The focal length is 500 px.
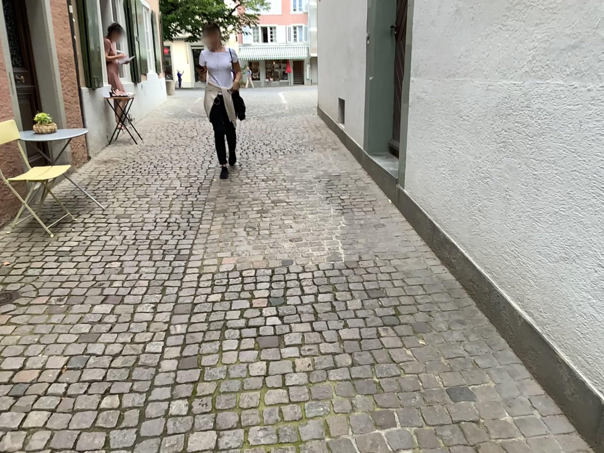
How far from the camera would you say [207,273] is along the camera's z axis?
10.8 feet

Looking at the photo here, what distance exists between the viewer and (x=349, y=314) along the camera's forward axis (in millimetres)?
2713

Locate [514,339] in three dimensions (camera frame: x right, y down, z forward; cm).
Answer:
(97, 50, 224)

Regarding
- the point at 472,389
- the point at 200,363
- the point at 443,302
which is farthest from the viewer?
the point at 443,302

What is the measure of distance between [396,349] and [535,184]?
0.96 meters

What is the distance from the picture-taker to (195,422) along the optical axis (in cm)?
197

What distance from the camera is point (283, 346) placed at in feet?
7.98

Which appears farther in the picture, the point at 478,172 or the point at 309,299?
the point at 309,299

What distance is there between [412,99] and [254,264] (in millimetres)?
1729

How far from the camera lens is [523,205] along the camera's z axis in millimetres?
2158

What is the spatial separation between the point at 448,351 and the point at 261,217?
7.77ft

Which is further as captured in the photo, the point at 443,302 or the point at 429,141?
the point at 429,141

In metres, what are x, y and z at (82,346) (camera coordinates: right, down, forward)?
(-1.06, 0.59, 2.47)

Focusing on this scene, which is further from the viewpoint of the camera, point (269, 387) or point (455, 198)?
point (455, 198)

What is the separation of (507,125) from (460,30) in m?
0.84

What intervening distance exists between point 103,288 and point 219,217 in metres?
1.47

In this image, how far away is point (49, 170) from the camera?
382cm

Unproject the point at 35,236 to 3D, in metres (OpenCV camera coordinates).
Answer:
(-1.98, 0.07, 3.81)

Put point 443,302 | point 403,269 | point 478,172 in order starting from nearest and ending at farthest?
point 478,172
point 443,302
point 403,269

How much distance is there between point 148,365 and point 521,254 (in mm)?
1760

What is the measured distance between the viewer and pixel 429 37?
3389mm

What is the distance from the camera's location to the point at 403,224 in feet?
13.3

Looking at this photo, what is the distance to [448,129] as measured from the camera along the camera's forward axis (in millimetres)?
3031
